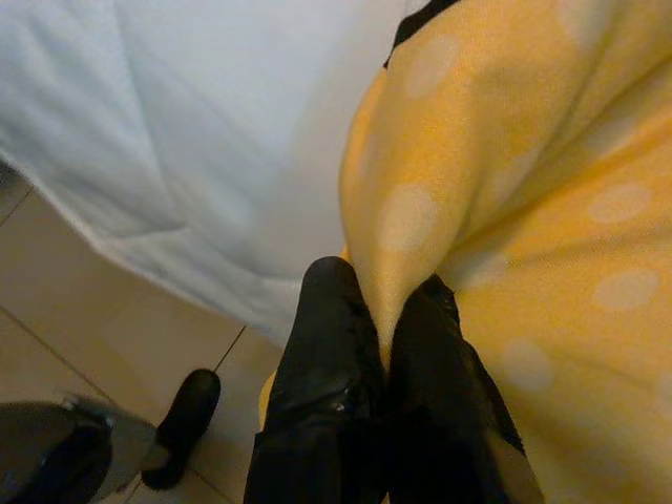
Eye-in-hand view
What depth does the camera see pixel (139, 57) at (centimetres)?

Approx. 15.5 centimetres

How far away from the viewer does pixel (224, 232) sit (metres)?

Approx. 0.168 metres

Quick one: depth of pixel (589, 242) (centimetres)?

Approx. 9.2 centimetres

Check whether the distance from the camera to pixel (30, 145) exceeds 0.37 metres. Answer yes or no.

No

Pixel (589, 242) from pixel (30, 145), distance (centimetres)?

Approx. 24.6 centimetres

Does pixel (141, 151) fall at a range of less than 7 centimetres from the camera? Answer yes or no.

No

